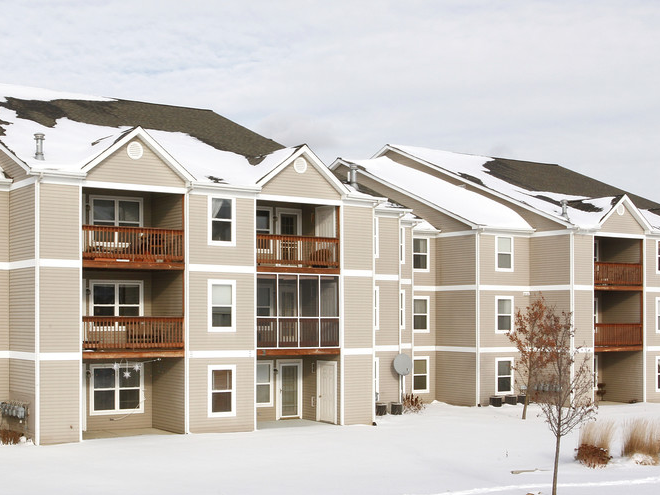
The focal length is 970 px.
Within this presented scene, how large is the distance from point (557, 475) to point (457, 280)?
2081cm

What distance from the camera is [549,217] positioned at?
138 feet

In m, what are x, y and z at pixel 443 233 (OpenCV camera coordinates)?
(4.87, -0.60, 42.56)

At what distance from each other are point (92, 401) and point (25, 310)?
4180mm

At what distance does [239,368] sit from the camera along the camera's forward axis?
1199 inches

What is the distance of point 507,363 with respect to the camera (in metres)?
41.9

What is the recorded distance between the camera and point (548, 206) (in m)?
44.3

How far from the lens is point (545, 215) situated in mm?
42291

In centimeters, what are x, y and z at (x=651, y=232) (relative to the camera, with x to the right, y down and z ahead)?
(1409, -66, 4415)

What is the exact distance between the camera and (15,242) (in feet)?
91.0

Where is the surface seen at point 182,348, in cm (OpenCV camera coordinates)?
(-449, 308, 2937)

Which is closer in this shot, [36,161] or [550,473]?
[550,473]

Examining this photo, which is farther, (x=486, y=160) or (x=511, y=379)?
(x=486, y=160)

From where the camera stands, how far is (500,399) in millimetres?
40853

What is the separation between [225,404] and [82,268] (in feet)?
20.2

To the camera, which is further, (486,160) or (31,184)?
(486,160)

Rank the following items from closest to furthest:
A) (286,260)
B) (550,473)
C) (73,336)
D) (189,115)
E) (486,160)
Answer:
(550,473), (73,336), (286,260), (189,115), (486,160)

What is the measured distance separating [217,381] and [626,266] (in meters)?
21.5

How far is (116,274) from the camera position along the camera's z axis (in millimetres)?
30337

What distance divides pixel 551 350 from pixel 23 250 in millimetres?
17268

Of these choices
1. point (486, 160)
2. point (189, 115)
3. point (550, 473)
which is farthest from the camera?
point (486, 160)

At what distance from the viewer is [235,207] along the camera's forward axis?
30514 millimetres

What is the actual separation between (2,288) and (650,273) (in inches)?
1137
